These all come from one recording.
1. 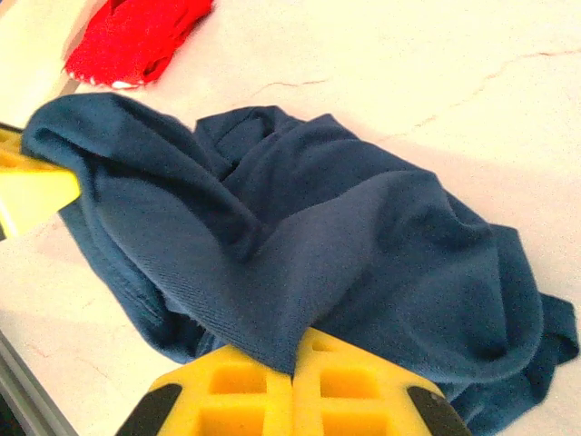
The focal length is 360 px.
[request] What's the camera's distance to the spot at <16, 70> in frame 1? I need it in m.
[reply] 0.586 m
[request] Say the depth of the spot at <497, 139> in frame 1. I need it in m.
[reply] 0.273 m
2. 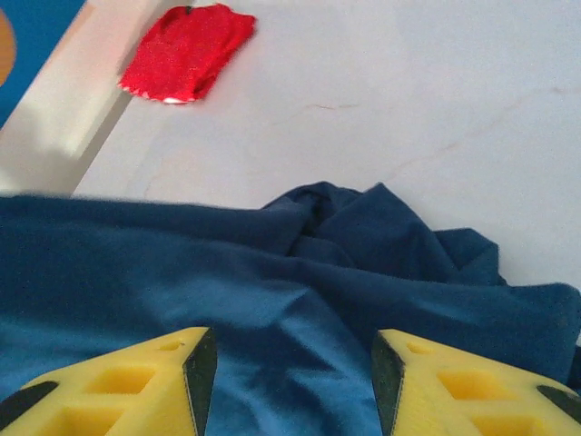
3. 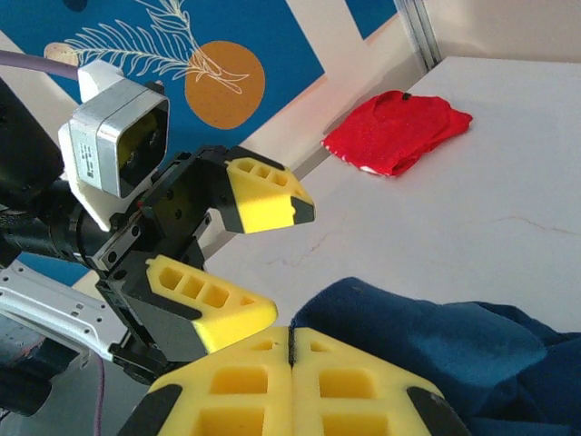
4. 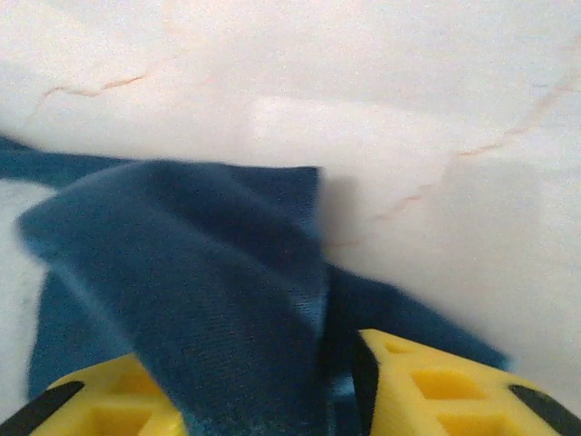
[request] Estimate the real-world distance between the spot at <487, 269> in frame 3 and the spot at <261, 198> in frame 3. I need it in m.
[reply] 0.320 m
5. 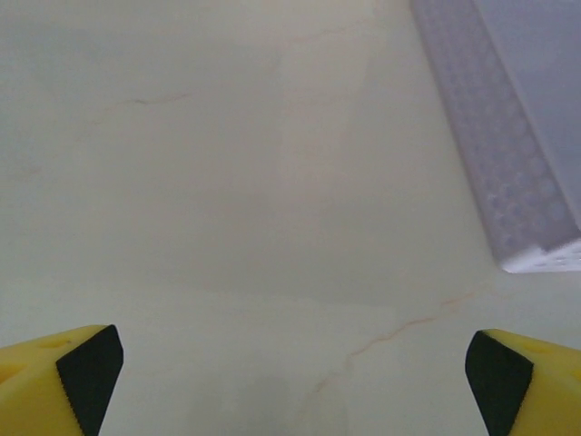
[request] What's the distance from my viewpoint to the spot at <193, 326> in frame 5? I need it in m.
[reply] 0.219 m
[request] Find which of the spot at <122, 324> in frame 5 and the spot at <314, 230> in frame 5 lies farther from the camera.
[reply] the spot at <314, 230> in frame 5
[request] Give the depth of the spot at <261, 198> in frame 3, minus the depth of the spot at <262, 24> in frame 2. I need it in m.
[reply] -0.338 m
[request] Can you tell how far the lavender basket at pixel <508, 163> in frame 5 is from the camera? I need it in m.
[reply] 0.228 m
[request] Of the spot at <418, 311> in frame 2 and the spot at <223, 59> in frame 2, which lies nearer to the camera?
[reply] the spot at <418, 311> in frame 2
